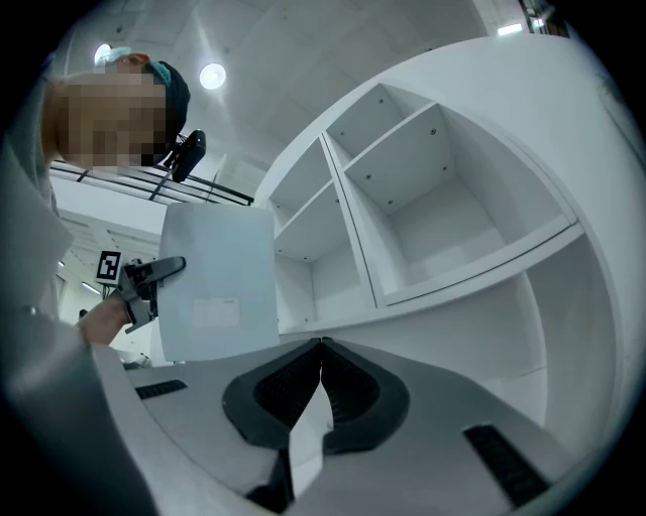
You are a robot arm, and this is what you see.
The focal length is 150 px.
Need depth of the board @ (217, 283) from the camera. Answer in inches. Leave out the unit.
10.2
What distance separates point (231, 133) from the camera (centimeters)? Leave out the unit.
270.6
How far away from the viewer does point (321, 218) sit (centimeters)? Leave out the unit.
46.8
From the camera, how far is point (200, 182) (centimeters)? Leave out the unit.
205.6
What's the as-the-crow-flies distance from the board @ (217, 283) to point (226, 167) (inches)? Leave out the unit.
166.9
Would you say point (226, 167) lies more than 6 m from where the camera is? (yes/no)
No.
